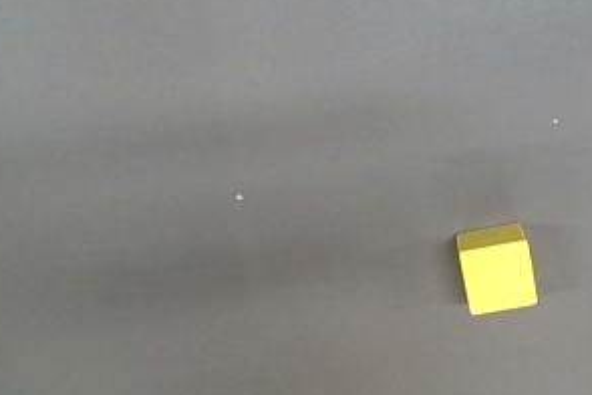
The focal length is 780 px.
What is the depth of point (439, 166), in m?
0.59
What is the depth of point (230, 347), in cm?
63.6
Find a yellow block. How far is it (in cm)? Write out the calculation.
Pixel: (498, 275)
Edge pixels: (490, 229), (503, 308)
Apparent size = sqrt((503 - 490)**2 + (308 - 229)**2) = 80 px
Physical size ~ 5.9 cm
Distance = focal length * physical size / apparent size = 780 * 5.9 / 80 = 57.5 cm
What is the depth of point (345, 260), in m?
0.61
